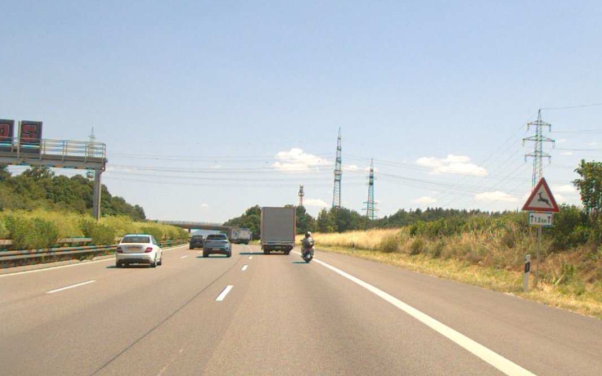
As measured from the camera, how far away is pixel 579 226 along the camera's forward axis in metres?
33.5

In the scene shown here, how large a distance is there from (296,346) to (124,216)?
191 feet

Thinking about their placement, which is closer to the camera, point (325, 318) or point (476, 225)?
point (325, 318)

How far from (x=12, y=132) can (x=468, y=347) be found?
184 ft

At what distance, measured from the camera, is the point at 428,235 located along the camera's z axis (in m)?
63.6

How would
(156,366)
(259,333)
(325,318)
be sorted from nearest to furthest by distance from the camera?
1. (156,366)
2. (259,333)
3. (325,318)

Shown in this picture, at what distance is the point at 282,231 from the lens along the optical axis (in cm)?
6852

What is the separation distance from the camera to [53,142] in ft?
207

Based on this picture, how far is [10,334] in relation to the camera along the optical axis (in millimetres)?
13484

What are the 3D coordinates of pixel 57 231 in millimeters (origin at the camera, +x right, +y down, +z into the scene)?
(-11124, 1913, 41678)

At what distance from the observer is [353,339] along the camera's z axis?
13.2 metres

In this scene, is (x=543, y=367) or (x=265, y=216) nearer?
(x=543, y=367)

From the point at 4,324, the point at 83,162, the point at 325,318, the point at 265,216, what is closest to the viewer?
the point at 4,324

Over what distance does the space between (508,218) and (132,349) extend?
36826 mm

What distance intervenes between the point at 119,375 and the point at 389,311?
8.96m

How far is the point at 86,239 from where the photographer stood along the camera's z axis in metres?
51.0

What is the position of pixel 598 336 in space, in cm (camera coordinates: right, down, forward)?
(457, 218, 1378)

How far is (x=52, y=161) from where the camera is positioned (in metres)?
62.4

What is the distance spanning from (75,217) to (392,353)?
4196 centimetres

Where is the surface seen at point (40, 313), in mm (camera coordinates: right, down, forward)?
(-4953, 2278, 17221)

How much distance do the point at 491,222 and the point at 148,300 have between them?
106 ft

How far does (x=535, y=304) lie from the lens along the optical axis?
1998cm

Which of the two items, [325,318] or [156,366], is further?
[325,318]
